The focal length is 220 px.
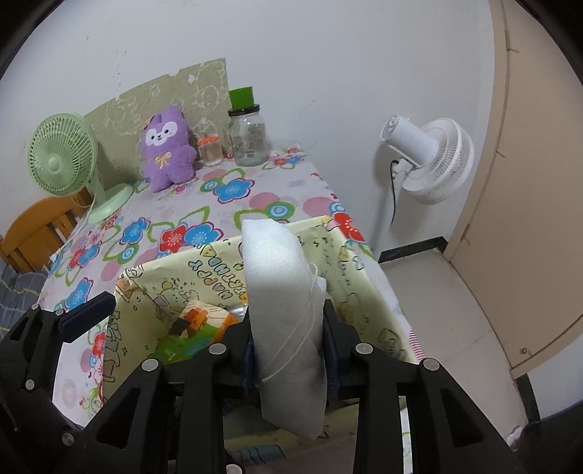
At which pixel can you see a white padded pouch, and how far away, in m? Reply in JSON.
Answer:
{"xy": [282, 291], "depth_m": 0.092}

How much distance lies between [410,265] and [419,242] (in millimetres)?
146

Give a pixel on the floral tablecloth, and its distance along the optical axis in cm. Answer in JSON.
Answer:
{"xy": [233, 204], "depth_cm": 39.2}

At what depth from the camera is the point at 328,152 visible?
2.174 ft

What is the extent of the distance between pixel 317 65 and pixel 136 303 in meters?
0.666

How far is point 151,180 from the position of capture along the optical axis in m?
0.463

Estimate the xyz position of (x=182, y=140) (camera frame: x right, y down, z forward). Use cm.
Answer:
(-26.3, -26.6, 45.6)

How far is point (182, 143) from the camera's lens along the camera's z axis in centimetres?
45.8

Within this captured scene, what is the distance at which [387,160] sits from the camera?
718mm

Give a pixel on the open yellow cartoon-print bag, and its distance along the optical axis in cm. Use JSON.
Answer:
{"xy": [368, 291], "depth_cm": 13.5}

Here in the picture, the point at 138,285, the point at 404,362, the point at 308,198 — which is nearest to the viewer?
the point at 404,362

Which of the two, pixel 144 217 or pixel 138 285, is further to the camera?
pixel 144 217

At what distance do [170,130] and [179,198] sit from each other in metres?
0.189

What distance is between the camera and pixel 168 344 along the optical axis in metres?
0.154

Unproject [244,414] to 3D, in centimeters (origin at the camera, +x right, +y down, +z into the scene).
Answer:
(-3.9, 14.3, 15.5)

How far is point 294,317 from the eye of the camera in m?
0.088

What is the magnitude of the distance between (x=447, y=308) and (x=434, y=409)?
1232mm

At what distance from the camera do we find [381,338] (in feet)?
0.400

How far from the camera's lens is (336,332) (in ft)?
0.293

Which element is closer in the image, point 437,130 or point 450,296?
point 437,130
